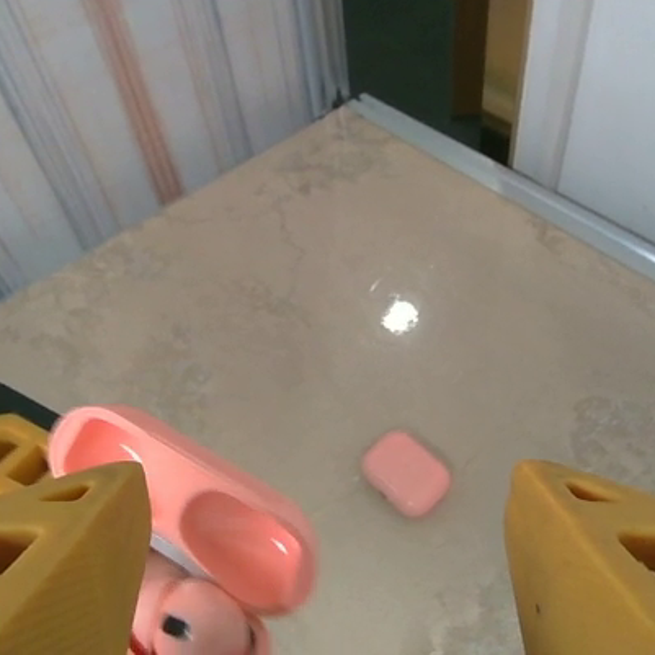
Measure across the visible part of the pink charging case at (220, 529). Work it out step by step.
Physical size: about 5.7 cm
Endpoints: (82, 408), (302, 601)
Size in pixels = sqrt((302 - 82)^2 + (601 - 408)^2) = 293 px
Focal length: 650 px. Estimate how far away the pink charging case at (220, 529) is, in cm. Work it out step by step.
Depth = focal length * physical size / size in pixels = 650 * 5.7 / 293 = 12.6 cm
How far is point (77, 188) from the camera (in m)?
0.708
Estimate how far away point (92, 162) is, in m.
0.704
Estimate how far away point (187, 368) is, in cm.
55.8
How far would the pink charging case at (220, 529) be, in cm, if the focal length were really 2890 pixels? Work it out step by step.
Depth = focal length * physical size / size in pixels = 2890 * 5.7 / 293 = 56.2 cm
